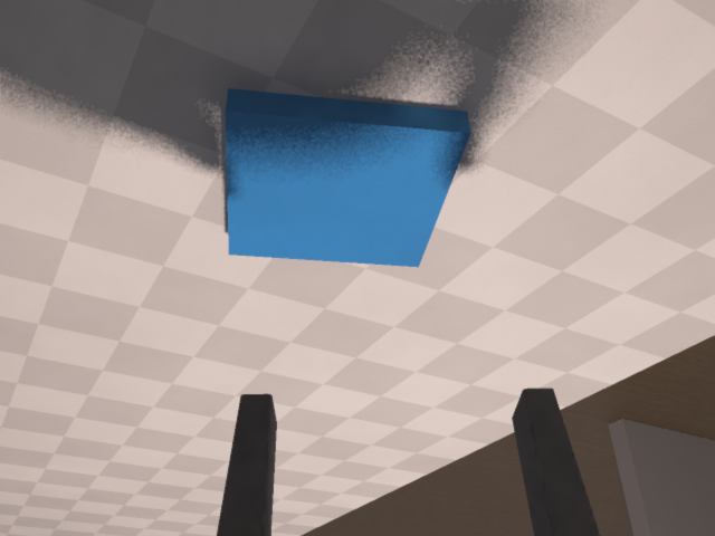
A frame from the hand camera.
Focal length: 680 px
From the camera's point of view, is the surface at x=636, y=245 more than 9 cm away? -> Yes
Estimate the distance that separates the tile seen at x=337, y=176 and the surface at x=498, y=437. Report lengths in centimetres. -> Roughly 20.0 cm
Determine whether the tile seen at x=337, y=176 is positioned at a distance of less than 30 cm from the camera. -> Yes
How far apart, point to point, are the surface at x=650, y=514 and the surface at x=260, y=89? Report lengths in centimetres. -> Roughly 288.3 cm
